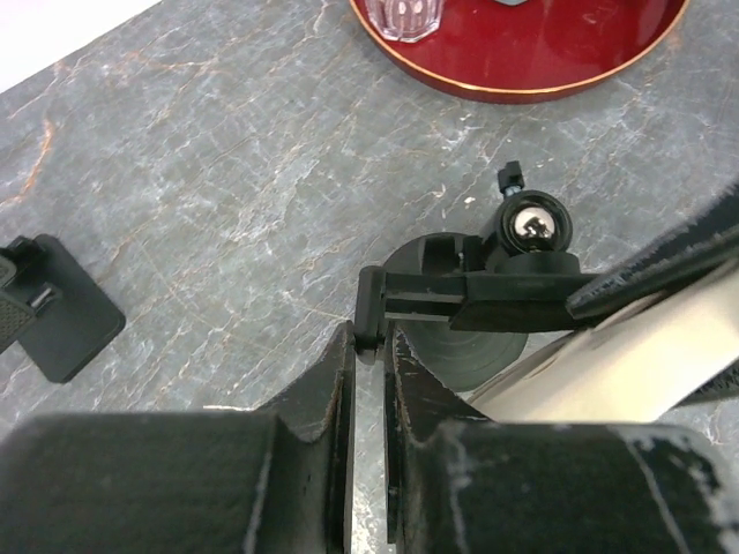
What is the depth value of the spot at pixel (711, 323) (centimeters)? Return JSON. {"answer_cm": 7.8}
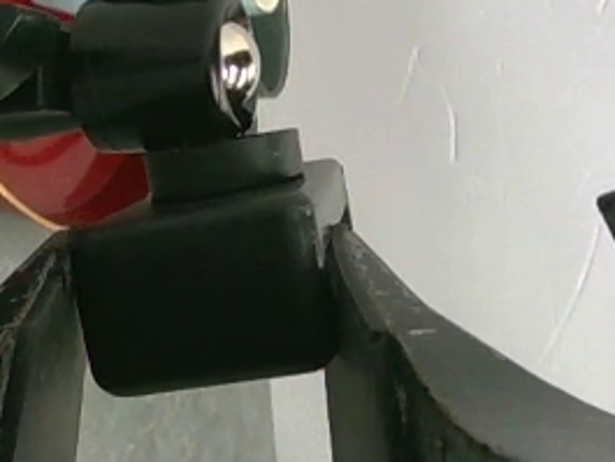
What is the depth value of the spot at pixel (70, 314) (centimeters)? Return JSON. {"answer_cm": 13.0}
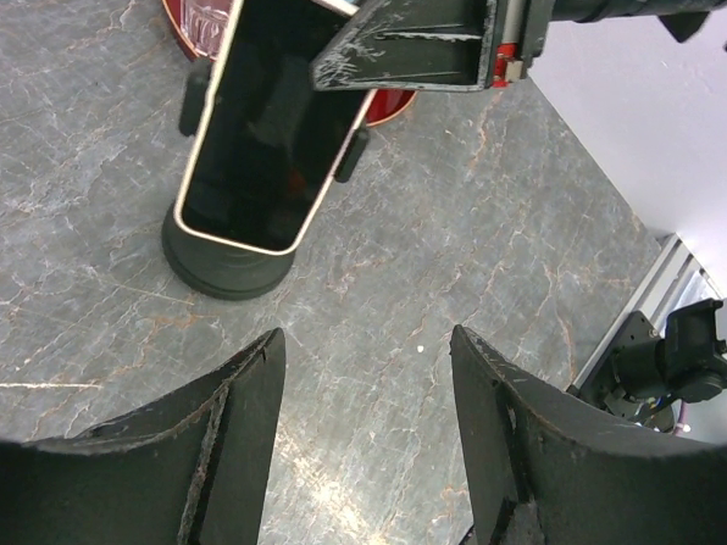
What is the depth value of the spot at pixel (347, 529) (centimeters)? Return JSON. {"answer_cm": 38.0}
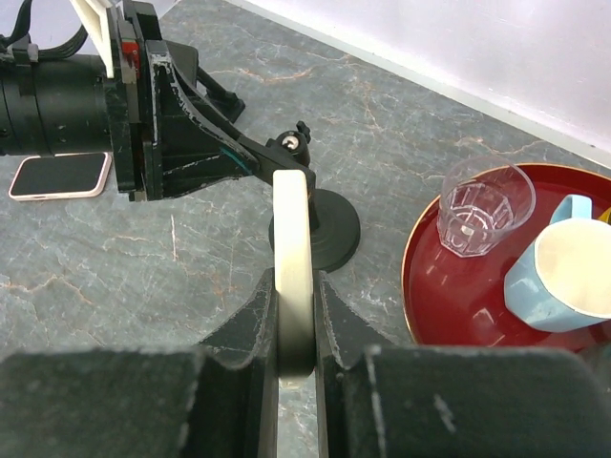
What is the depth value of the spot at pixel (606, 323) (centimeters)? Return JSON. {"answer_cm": 36.7}
